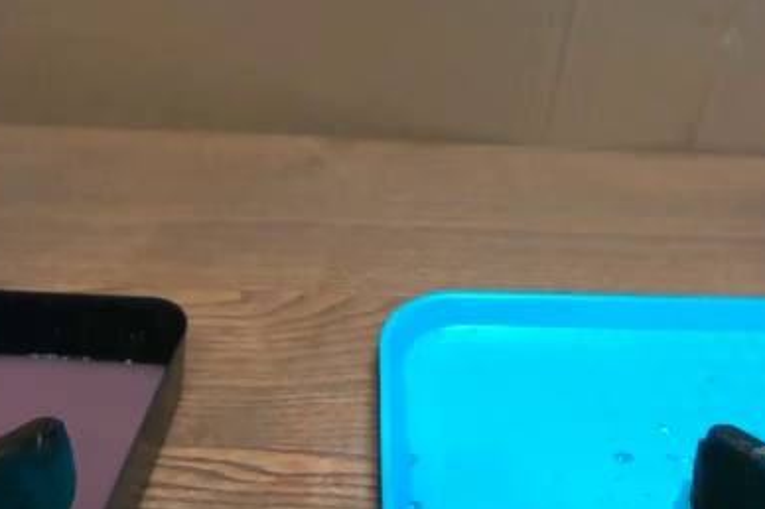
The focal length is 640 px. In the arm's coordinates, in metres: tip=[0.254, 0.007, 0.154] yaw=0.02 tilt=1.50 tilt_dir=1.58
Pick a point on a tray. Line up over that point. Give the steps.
Tray: at (555, 393)
Going straight down, the gripper lands: below the image
Error right in the image ≈ 0.098 m
Error up in the image ≈ 0.178 m
Image right, in the arm's axes = (cos(yaw), sin(yaw)) = (cos(0.02), sin(0.02)) = (1.000, 0.020)
Image up, in the arm's axes = (-sin(yaw), cos(yaw)) = (-0.020, 1.000)
Move = error right · image right + error up · image up = 0.098 · (1.000, 0.020) + 0.178 · (-0.020, 1.000) = (0.094, 0.180) m
Goal = tip + move = (0.254, 0.007) + (0.094, 0.180) = (0.348, 0.187) m
Distance to move = √(0.094² + 0.180²) = 0.203 m
Lined up before moving (within 0.02 m)? 0.203 ≥ 0.02, so no
